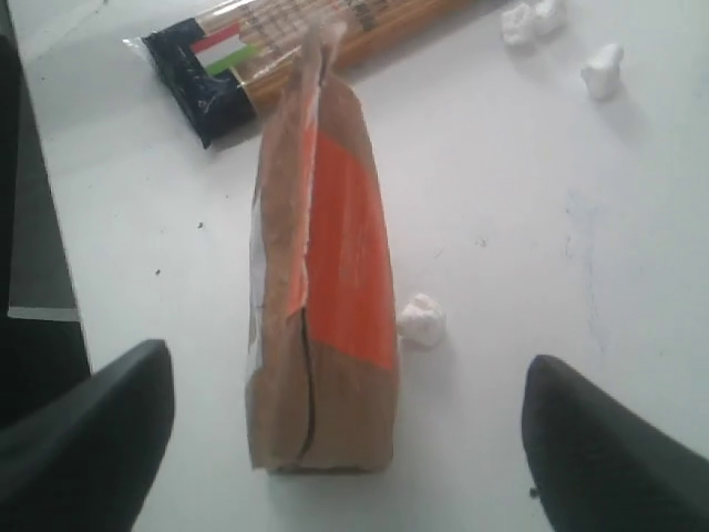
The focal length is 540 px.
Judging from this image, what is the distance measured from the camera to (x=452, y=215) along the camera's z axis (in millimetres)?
331

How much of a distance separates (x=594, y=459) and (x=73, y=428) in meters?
0.082

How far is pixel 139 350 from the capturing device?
0.356 ft

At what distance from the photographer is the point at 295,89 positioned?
0.188 meters

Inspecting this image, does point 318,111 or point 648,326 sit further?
point 648,326

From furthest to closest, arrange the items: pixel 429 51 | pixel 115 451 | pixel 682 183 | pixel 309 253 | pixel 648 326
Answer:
pixel 429 51
pixel 682 183
pixel 648 326
pixel 309 253
pixel 115 451

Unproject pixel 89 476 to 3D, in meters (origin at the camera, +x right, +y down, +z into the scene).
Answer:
(-0.040, 0.036, 0.084)

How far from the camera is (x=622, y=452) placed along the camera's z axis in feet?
0.272

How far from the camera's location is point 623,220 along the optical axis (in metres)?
0.330

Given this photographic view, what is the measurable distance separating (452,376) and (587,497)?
20.1 centimetres

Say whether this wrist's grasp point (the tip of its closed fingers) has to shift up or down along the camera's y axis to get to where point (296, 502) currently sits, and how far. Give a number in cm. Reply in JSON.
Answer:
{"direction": "down", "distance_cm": 9.3}

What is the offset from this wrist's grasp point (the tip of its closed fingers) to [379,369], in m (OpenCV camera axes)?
(0.010, 0.012, 0.068)

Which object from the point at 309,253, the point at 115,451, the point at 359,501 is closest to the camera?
the point at 115,451

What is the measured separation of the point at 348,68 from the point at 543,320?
20.9 centimetres

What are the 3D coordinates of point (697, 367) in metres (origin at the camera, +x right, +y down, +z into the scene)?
(0.184, 0.067, 0.295)

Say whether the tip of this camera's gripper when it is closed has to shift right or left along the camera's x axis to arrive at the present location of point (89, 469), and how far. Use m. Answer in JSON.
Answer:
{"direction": "left", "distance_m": 0.040}

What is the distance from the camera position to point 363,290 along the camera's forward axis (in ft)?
0.597

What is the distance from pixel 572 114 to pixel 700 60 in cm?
10.6

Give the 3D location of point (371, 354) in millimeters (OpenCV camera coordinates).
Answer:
(6, 37, 183)

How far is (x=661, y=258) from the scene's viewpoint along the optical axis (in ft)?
1.051

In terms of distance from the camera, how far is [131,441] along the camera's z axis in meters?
0.098

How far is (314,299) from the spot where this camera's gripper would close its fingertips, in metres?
0.042

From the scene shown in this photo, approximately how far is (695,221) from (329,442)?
0.271 m

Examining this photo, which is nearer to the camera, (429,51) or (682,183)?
(682,183)

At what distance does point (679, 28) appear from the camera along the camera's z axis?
39.2 centimetres

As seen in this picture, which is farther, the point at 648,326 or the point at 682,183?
the point at 682,183

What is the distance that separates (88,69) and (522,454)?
1.177ft
